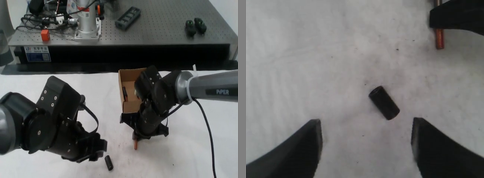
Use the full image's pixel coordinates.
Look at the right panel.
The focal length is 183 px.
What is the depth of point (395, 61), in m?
0.206
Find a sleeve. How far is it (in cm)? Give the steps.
Position in the image: (384, 102)
Opposite edges: (374, 89), (395, 117)
Apparent size = sqrt((395 - 374)**2 + (117 - 89)**2) = 35 px
Real size ~ 3.7 cm
Distance = focal length * real size / apparent size = 183 * 3.7 / 35 = 19.3 cm
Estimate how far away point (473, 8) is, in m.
0.168
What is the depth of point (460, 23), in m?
0.185
